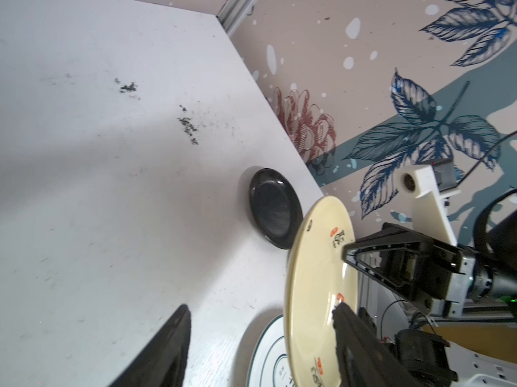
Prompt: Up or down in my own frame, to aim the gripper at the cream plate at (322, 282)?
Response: down

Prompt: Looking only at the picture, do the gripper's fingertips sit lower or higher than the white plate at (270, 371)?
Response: higher

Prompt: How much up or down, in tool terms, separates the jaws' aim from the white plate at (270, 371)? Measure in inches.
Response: down 9.9 inches

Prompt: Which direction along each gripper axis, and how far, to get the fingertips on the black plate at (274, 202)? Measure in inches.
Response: right 1.2 inches, then down 5.1 inches, then forward 12.3 inches

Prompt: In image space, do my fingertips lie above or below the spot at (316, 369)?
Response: above

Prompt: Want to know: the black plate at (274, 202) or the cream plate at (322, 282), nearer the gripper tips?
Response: the cream plate

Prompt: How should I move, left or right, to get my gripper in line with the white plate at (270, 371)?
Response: right

